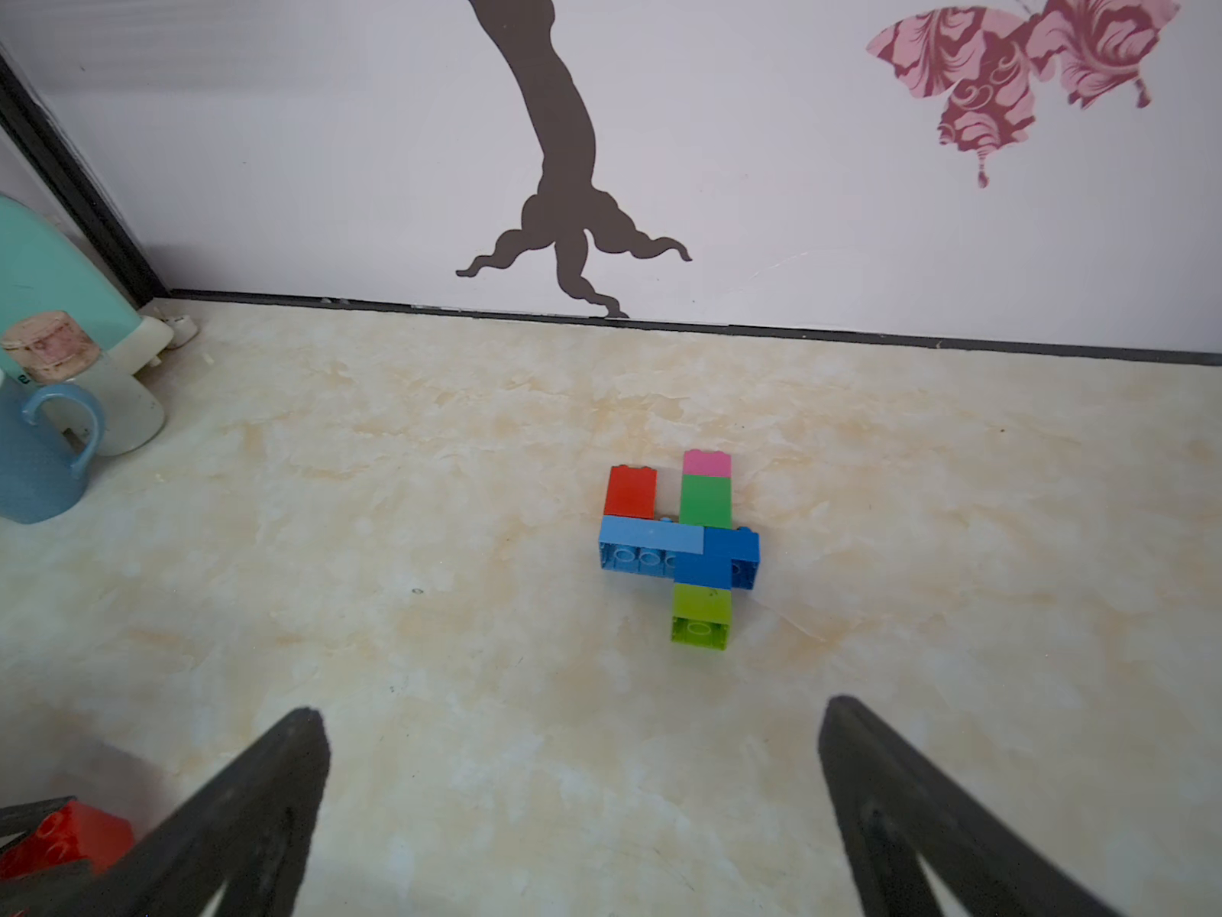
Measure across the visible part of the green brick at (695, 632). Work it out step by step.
Physical size ≈ 3.1 cm
Opposite edges: (672, 629), (727, 638)
Apparent size = √((727 − 672)² + (638 − 629)²) = 56 px
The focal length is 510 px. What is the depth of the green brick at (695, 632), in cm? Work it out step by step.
Depth = focal length × physical size ÷ apparent size = 510 × 3.1 ÷ 56 = 28.2 cm
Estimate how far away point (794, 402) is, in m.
0.423
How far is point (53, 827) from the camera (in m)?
0.239
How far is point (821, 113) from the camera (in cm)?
40.9
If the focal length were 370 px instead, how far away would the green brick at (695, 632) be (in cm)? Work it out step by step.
Depth = focal length × physical size ÷ apparent size = 370 × 3.1 ÷ 56 = 20.5 cm
